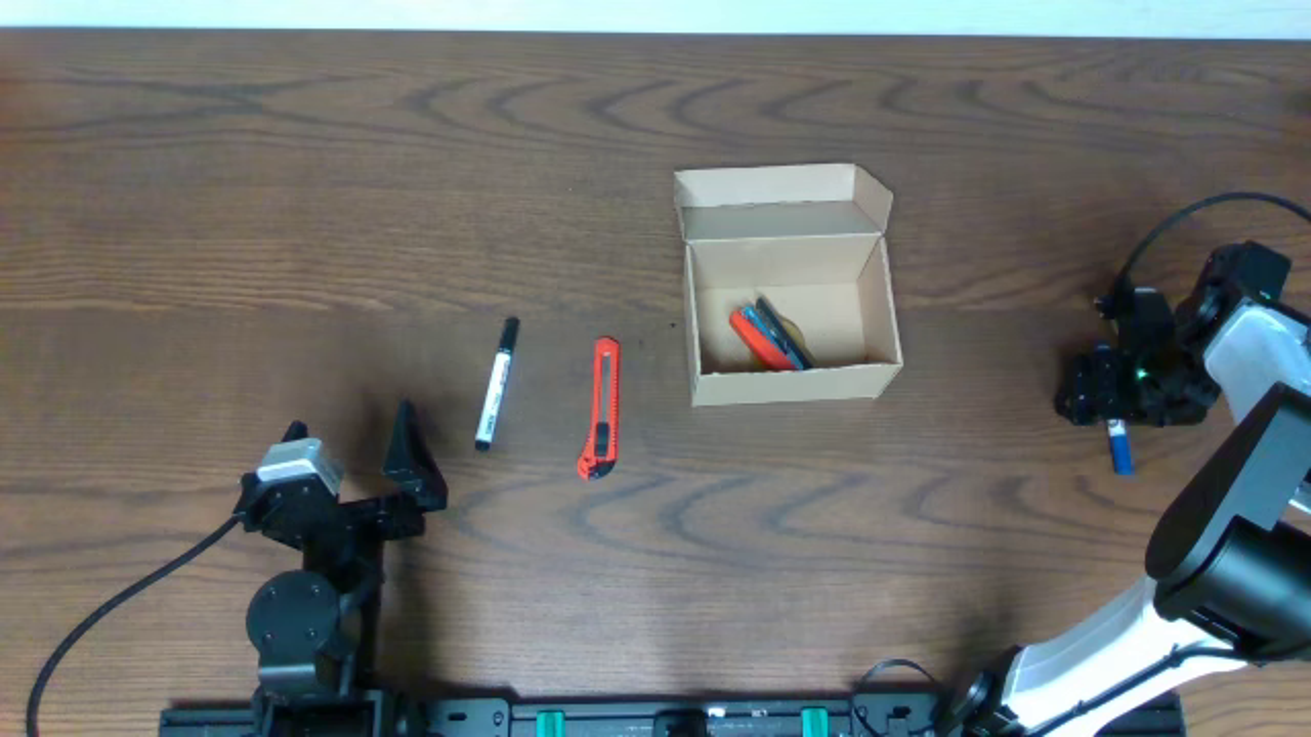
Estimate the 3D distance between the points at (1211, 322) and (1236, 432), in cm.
20.6
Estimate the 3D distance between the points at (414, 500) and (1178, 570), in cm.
51.2
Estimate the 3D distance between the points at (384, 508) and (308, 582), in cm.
9.2
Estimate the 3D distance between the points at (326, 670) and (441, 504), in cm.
16.8
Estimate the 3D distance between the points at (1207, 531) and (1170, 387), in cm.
31.7
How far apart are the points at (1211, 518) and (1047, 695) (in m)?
0.21
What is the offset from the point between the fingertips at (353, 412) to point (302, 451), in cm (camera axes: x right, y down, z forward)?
-4.2, 3.2, 0.4
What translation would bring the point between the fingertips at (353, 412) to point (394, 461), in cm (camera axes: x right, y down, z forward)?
5.1, 3.3, -6.4
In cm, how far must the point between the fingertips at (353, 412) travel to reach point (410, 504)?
9.3
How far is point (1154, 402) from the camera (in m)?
0.80
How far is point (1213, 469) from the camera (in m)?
0.52
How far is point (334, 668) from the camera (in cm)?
60.7
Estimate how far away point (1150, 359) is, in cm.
80.1
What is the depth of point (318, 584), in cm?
58.9
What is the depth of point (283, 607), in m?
0.58
